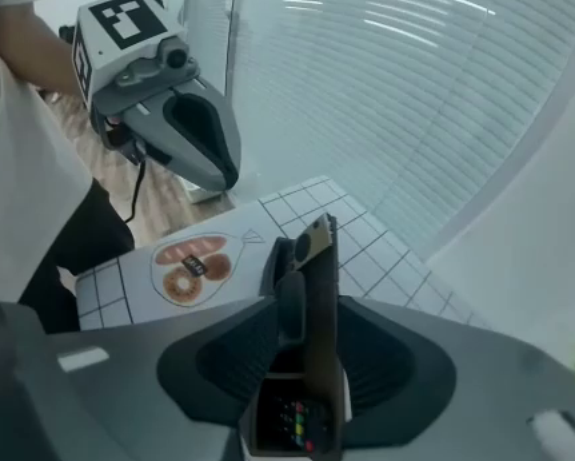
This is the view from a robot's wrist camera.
<question>Is pixel <340, 378> at a shallower depth than the doughnut-print mat at <191, 263>? True or false?</question>
<answer>true</answer>
<question>Let me know the depth of pixel <366, 122>. (Unit: cm)</question>
<answer>about 40.7 centimetres</answer>
<question>Give the range difference of pixel <302, 185> relative to pixel <208, 265>. (Unit: cm)</question>
<answer>about 15.3 centimetres</answer>
<question>What's nearer the camera in this picture, pixel <486, 194> or pixel <138, 131>?</question>
<answer>pixel <138, 131></answer>
<question>distance from camera to pixel <195, 179>, in cm?</question>
<answer>about 15.7 centimetres</answer>
<question>Distance, the doughnut-print mat at <191, 263> to pixel <486, 194>, in cm?</question>
<answer>about 52.2 centimetres</answer>
